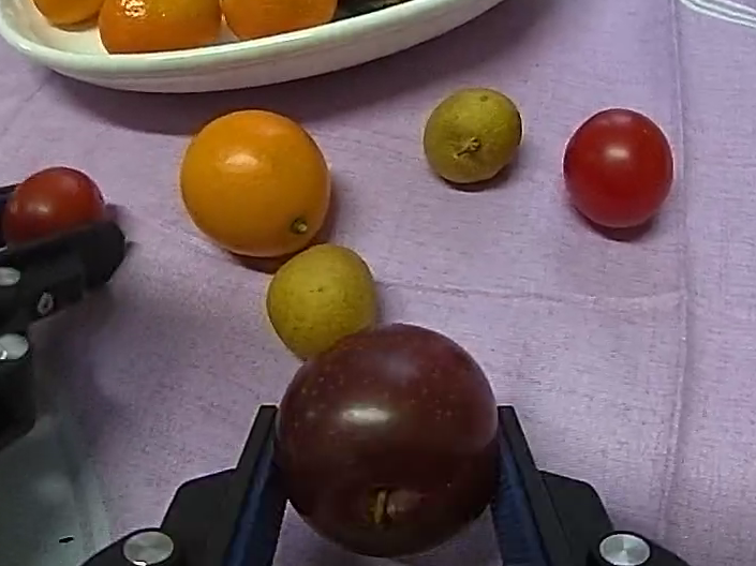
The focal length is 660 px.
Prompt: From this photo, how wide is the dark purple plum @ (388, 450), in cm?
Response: Roughly 3.6 centimeters.

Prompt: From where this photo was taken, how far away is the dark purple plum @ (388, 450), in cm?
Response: Roughly 9.4 centimeters.

